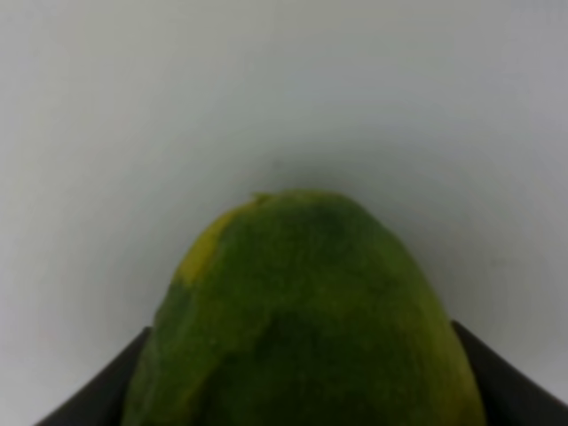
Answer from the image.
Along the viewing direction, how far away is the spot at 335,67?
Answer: ~11.4 cm
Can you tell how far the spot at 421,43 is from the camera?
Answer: ~11.3 cm
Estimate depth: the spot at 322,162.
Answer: ~11.8 cm
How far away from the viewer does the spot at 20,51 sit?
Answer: ~11.2 cm
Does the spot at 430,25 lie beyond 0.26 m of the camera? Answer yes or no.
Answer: No
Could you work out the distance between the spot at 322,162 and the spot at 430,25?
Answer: ~3.6 cm
